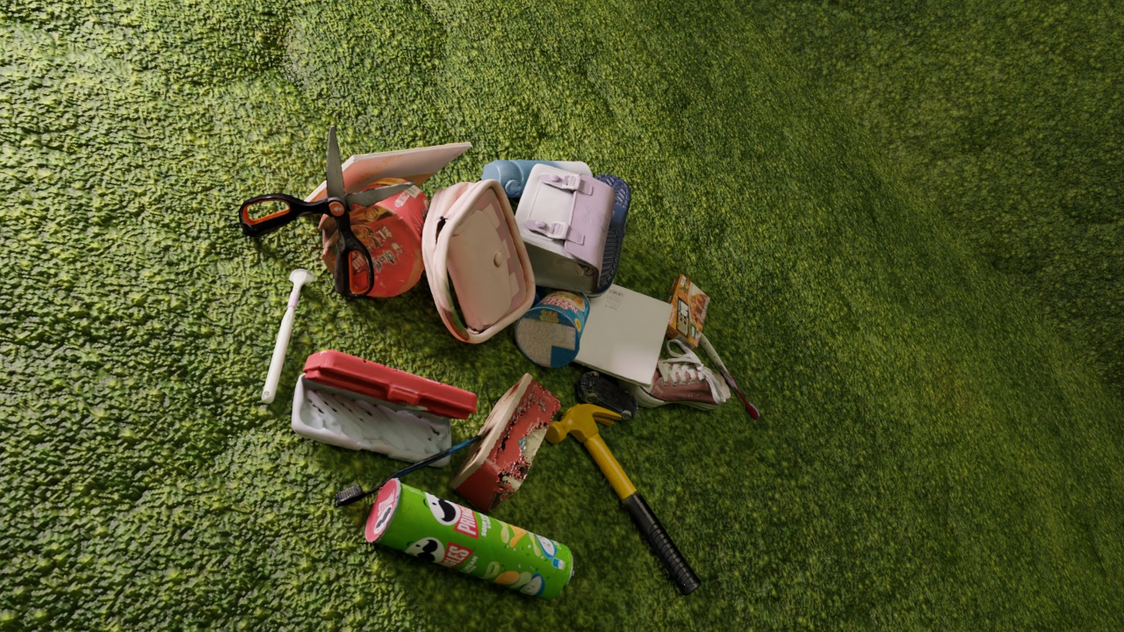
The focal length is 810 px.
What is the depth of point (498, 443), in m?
0.97
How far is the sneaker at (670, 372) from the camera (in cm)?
129.6
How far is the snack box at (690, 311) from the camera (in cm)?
145.7
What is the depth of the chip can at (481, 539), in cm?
90.9
